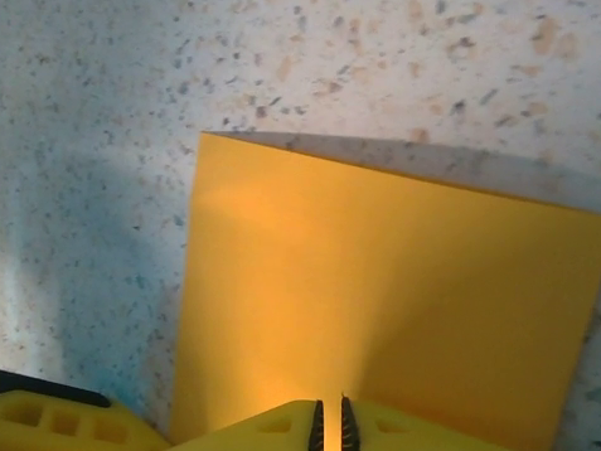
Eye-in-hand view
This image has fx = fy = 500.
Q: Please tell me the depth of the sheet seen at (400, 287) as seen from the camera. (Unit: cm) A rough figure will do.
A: 9
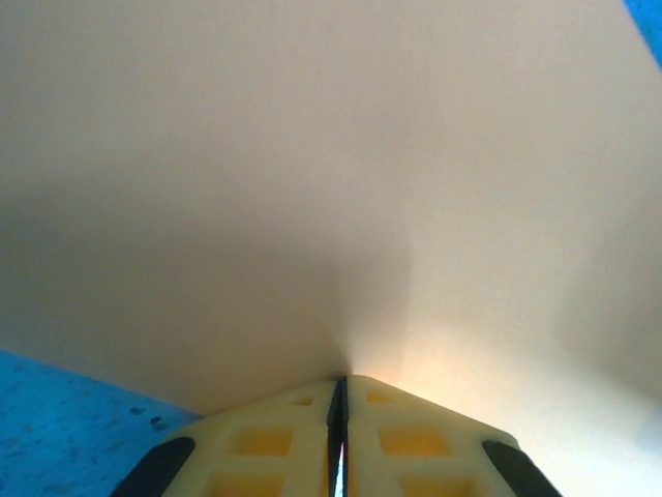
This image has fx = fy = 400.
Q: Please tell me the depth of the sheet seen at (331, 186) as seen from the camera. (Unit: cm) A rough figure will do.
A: 7
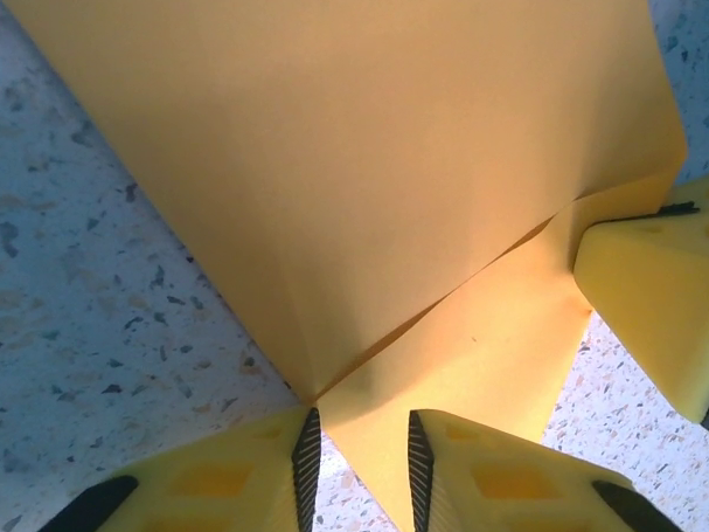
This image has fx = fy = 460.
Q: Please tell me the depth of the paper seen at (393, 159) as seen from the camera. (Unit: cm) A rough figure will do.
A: 8
